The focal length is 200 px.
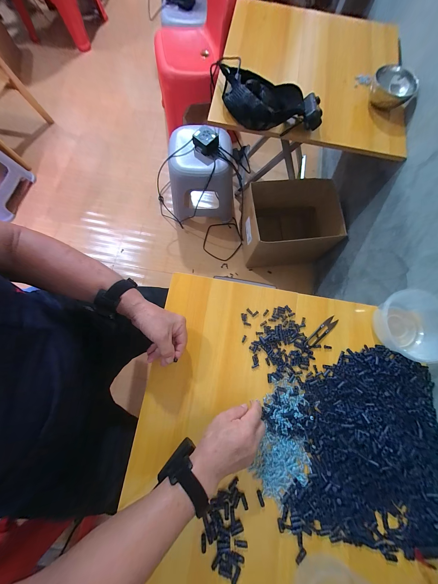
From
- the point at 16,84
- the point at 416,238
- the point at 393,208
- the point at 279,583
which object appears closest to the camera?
the point at 279,583

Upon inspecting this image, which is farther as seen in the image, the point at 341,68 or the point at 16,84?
the point at 16,84

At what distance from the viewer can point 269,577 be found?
0.34 meters

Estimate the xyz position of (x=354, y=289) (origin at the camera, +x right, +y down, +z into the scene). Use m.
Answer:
(0.471, -0.010, 0.684)

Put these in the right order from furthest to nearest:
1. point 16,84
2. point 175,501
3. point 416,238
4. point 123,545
point 16,84
point 416,238
point 175,501
point 123,545

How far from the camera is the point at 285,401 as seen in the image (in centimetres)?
39.9

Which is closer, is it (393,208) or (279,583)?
(279,583)

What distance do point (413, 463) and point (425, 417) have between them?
8.9 centimetres

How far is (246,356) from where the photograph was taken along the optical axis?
0.43m

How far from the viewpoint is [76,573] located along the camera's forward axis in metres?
0.21

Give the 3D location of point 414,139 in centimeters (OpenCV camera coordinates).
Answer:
(56.7, -44.3, 57.4)

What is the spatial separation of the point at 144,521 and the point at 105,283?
0.33m

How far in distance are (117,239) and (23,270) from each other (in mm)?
848

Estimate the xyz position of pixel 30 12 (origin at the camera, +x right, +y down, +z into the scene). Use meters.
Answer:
(-1.380, -2.046, 1.443)

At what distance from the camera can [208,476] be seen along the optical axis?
0.951 feet

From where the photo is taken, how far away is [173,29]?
1.06 m

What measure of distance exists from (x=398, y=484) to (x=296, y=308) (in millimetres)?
362

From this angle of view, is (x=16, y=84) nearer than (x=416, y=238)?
No

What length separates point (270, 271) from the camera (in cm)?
102.2

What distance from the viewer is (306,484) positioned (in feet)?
1.21

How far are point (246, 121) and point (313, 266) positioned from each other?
657 mm

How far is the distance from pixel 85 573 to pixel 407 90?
3.950 ft

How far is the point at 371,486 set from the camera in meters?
0.36
